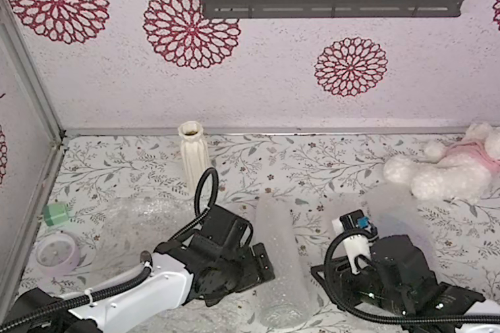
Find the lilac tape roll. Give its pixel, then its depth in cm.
(58, 255), 98.4 cm
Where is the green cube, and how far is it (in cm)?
(56, 214), 106.5 cm
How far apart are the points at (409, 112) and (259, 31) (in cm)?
45.0
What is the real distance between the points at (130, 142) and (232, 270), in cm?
57.4
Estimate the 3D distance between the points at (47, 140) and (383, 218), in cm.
85.8
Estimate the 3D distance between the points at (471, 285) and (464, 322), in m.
0.416
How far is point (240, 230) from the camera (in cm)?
73.9
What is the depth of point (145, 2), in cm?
101.4
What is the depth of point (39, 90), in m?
1.152
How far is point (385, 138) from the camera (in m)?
1.230
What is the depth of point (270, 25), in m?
1.059
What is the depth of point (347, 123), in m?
1.273
